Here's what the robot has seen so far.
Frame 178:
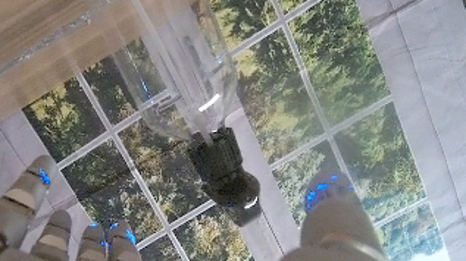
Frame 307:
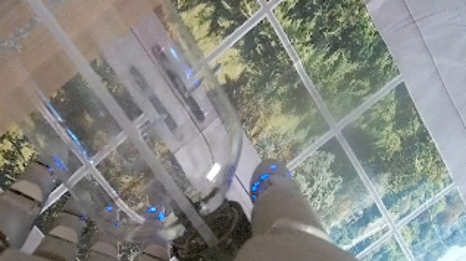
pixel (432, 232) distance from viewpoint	629 millimeters.
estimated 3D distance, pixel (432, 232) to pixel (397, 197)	94 millimeters.
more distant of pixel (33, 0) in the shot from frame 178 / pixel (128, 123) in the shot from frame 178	Pixel (128, 123) in the shot from frame 178.
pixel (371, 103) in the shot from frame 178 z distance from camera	657 millimeters.
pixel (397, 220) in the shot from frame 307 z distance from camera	608 millimeters.
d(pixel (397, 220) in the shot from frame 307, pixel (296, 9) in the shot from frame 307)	356 millimeters.
